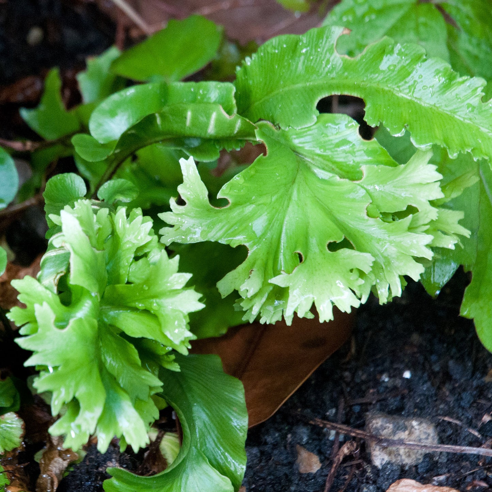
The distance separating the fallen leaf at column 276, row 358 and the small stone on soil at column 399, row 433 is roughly 52mm.
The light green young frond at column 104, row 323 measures 74mm across.
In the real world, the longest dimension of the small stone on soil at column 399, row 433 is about 24mm.
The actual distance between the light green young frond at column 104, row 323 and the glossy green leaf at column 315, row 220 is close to 77mm.
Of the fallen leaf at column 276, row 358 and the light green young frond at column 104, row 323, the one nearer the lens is the light green young frond.
